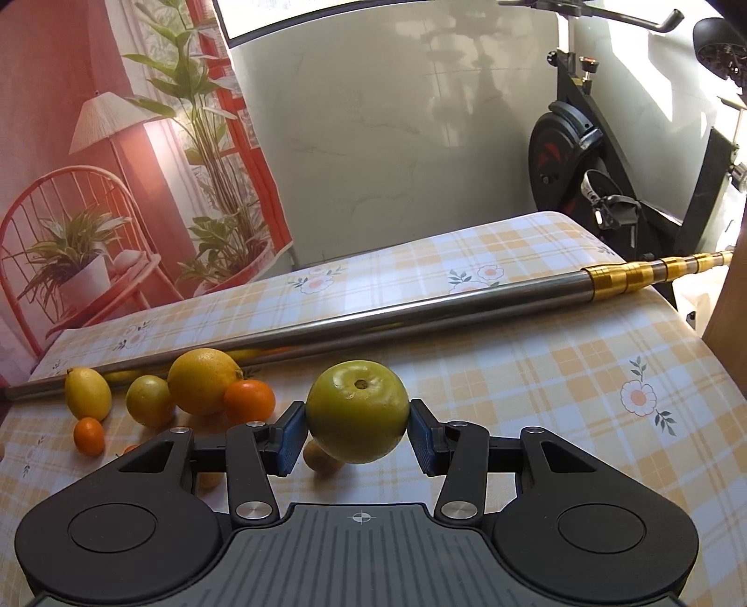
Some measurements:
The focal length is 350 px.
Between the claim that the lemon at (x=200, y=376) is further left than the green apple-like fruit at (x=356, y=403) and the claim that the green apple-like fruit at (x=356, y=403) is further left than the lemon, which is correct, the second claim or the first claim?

the first claim

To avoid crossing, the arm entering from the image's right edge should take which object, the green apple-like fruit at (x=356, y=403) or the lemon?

the green apple-like fruit

